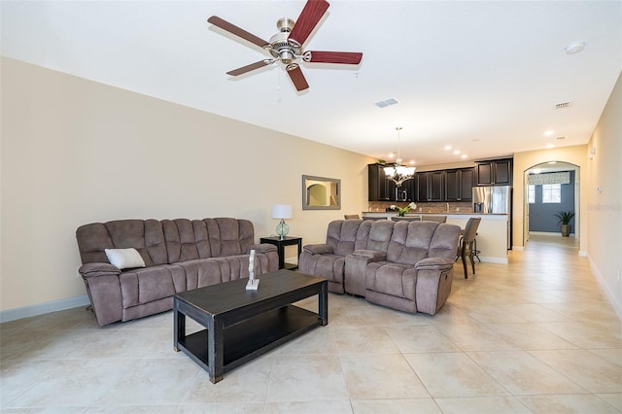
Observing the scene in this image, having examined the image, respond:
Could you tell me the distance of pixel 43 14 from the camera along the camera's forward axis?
7.41ft

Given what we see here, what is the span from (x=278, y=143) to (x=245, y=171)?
1.03m

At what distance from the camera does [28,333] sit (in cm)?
259

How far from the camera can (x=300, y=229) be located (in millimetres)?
6121

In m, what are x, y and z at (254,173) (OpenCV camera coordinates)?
(-1.08, -0.64, 5.25)

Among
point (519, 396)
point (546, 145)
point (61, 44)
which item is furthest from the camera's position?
point (546, 145)

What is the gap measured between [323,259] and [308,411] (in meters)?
2.39

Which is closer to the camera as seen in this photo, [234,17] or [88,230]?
[234,17]

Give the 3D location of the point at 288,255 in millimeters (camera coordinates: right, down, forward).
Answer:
(-489, 1029, 5887)

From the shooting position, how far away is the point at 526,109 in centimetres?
425

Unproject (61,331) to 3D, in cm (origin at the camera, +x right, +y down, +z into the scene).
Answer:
(-239, 120, 264)

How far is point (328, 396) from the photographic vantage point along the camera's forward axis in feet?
5.70

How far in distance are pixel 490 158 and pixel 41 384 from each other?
9884 mm

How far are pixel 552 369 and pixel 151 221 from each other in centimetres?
435

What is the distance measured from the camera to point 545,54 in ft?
9.01

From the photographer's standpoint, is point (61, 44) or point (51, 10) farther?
point (61, 44)

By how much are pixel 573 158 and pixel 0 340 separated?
10.5 meters

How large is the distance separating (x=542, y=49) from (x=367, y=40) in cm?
171

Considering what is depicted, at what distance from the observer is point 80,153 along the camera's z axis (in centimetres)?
335

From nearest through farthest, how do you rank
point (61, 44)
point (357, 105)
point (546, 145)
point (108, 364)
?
point (108, 364)
point (61, 44)
point (357, 105)
point (546, 145)

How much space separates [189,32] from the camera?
245cm

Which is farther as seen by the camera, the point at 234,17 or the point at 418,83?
the point at 418,83

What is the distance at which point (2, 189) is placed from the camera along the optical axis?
288 cm
